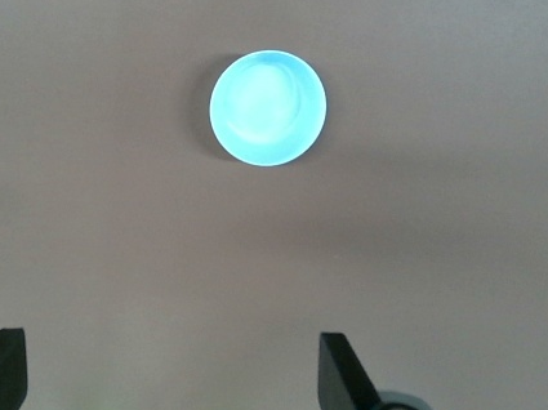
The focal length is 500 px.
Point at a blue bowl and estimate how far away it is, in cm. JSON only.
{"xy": [267, 107], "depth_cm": 55.3}
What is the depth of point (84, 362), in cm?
64.4
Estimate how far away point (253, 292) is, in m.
0.62
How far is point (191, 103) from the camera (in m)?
0.55
